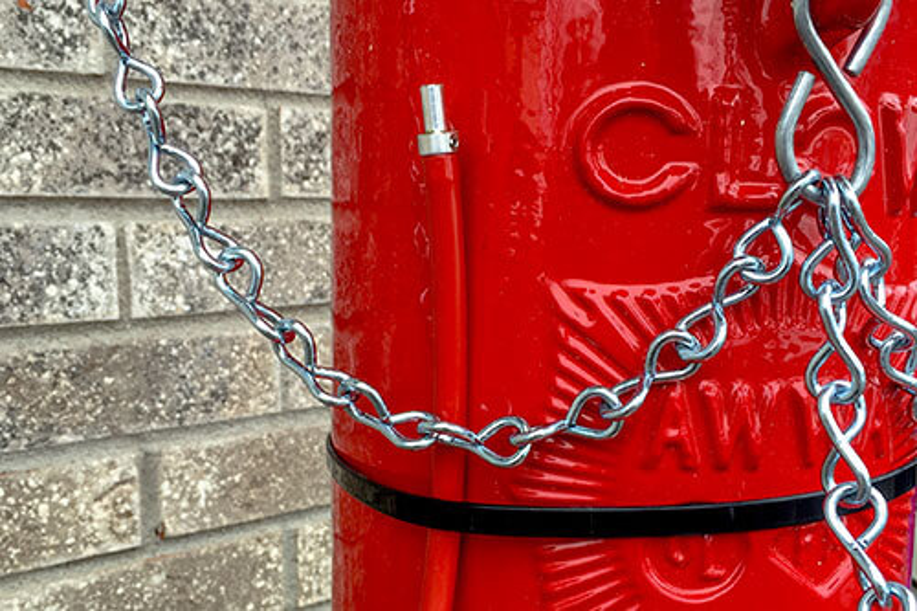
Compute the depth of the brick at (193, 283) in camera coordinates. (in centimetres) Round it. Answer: 88 centimeters, roughly.
